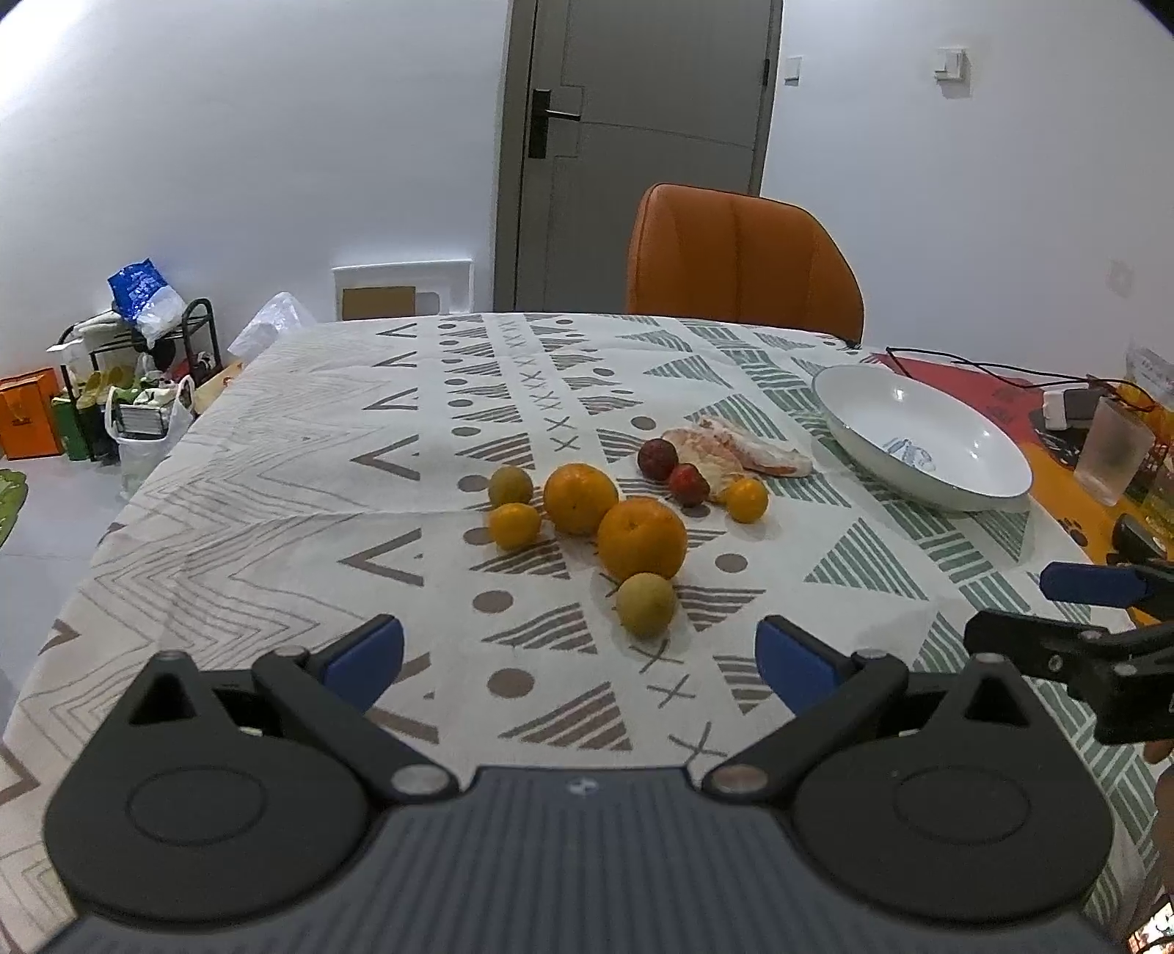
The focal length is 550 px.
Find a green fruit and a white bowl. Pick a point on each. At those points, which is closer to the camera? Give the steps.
Green fruit: at (646, 601), depth ≈ 23.3 cm
White bowl: at (902, 428), depth ≈ 43.7 cm
Depths: 23.3 < 43.7
Closer to the camera: green fruit
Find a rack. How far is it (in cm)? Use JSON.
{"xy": [205, 319], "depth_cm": 146.4}
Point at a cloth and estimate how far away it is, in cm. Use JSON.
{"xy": [323, 498], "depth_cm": 29.4}
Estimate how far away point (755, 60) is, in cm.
137.0
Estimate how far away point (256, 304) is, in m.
1.550
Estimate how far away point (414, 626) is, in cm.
23.0
